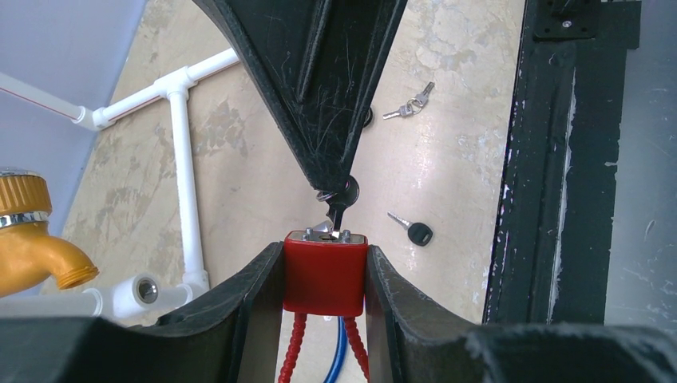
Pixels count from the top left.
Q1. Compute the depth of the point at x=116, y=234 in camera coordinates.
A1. 56.9 centimetres.

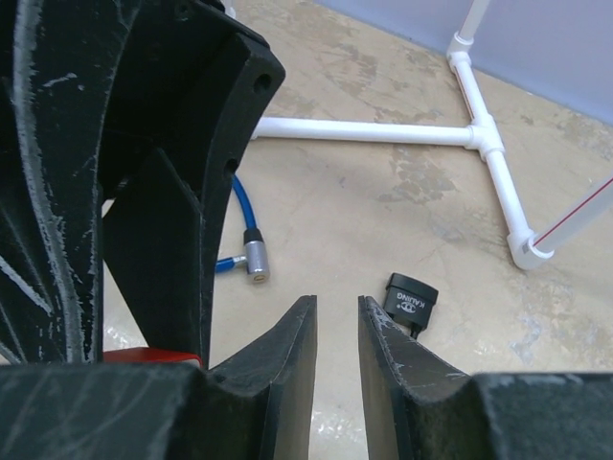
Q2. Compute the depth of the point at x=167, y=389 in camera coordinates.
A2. 3.3 centimetres.

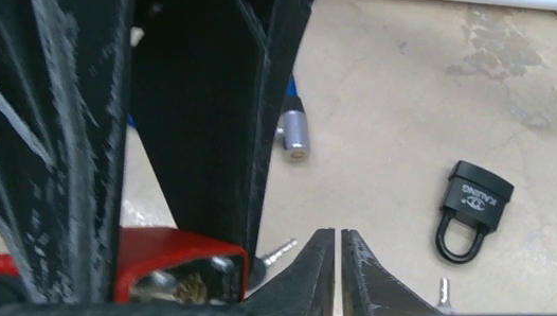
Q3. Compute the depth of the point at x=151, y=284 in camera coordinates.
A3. 9.7 centimetres.

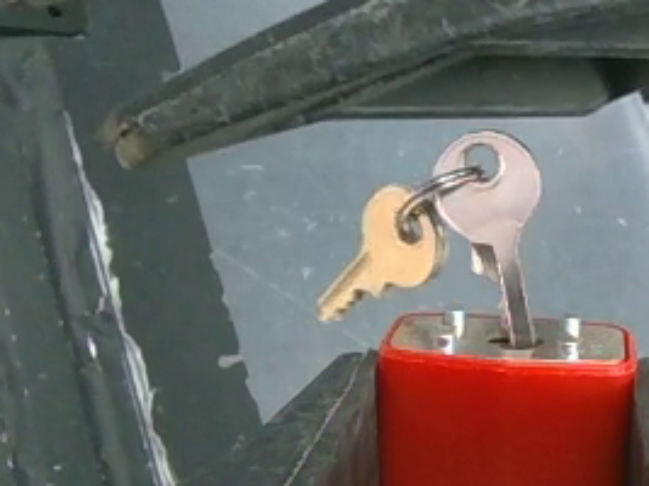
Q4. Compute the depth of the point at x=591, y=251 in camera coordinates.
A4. 64.2 centimetres.

